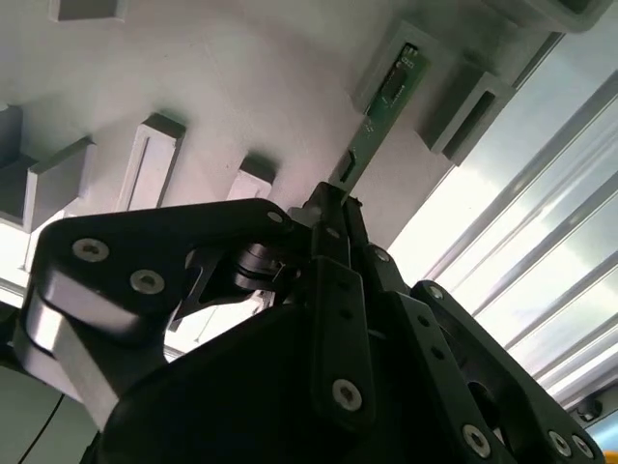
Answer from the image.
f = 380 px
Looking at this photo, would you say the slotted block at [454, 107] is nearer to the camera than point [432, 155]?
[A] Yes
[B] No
A
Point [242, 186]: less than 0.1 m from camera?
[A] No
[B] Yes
A
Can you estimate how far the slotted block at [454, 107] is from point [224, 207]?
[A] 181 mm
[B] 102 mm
B
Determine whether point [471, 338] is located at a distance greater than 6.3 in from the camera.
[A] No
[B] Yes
A
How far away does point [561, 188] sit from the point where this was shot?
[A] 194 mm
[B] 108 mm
A
